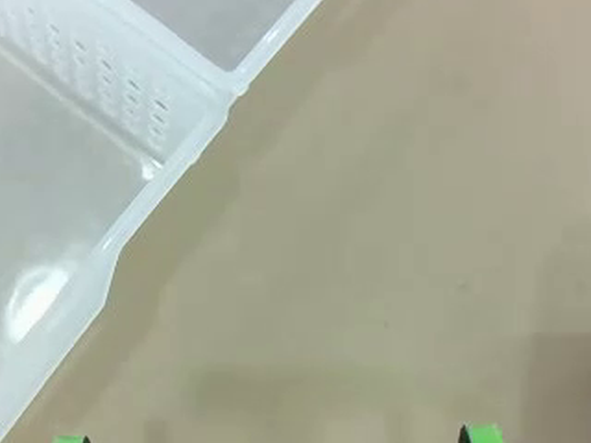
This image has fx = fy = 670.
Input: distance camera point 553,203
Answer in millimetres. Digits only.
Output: 299
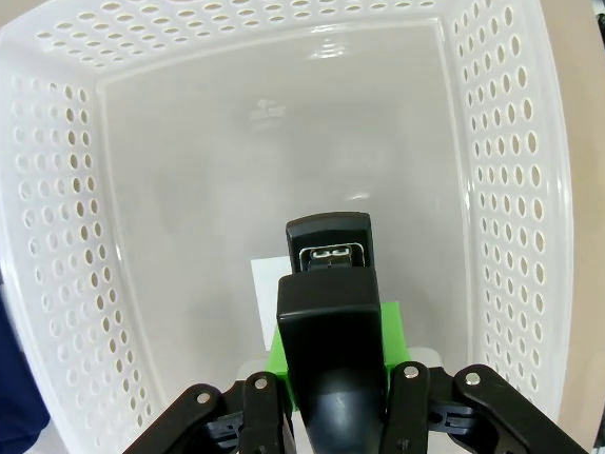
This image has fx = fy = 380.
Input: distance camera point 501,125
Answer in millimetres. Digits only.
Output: 137
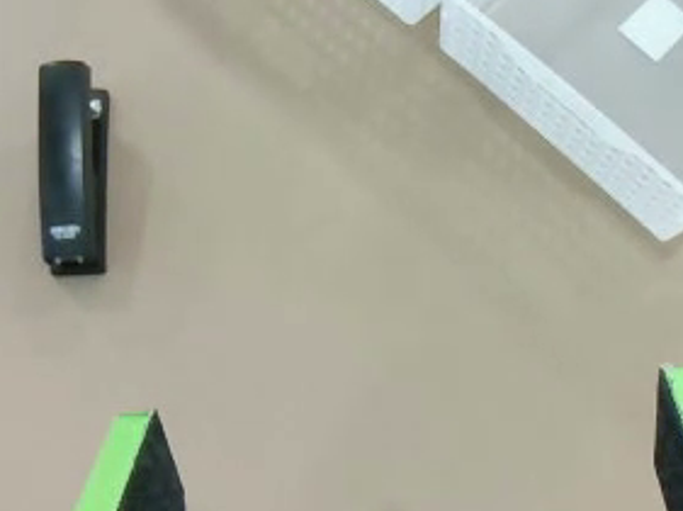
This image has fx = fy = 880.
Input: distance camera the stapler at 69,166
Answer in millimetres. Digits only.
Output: 469
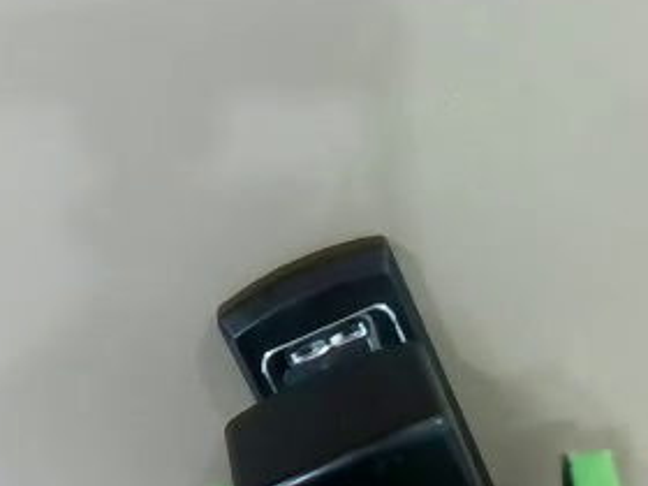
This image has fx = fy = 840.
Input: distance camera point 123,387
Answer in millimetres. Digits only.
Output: 149
